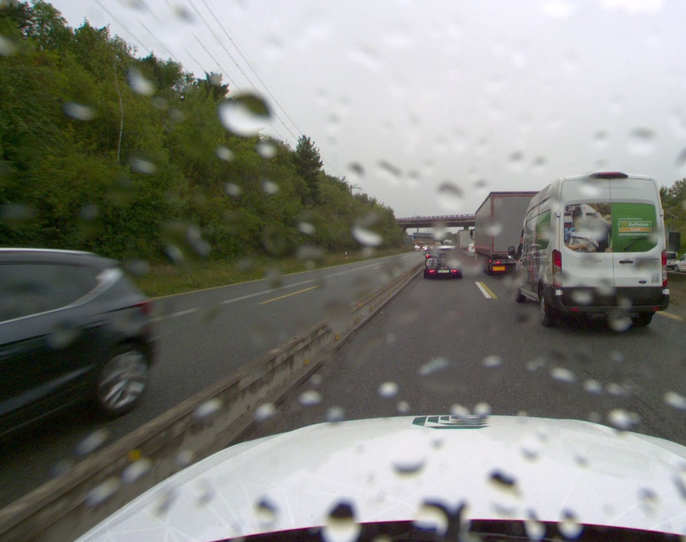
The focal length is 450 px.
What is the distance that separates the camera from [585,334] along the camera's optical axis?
6871 millimetres

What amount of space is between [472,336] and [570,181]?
121 inches

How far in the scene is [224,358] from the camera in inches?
268

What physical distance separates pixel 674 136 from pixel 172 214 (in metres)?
22.0

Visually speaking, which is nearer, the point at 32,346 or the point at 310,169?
the point at 32,346

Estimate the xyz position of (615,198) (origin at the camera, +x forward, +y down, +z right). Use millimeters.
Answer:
(6735, -1184, 4522)

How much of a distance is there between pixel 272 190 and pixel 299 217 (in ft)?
11.4

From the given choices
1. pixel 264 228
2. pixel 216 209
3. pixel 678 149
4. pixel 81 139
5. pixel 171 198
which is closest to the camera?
pixel 678 149

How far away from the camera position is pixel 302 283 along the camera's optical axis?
1990 cm

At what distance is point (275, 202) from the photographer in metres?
35.6

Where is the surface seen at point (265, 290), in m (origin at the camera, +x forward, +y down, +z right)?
(17.29, 0.64, -2.54)

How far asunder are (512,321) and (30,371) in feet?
24.1

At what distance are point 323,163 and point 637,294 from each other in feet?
170

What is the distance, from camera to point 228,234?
92.3ft

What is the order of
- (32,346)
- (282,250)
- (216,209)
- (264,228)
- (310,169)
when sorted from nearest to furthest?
(32,346) < (216,209) < (264,228) < (282,250) < (310,169)

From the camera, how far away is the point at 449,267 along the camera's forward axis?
64.1 ft

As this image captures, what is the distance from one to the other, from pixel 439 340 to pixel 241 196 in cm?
2794

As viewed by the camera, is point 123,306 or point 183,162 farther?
point 183,162

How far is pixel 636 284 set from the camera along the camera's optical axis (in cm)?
659

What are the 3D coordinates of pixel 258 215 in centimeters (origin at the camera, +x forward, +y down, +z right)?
(3399, -390, -550)

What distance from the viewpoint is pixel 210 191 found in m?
29.2

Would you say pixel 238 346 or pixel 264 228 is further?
pixel 264 228

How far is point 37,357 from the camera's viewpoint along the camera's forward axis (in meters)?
3.86
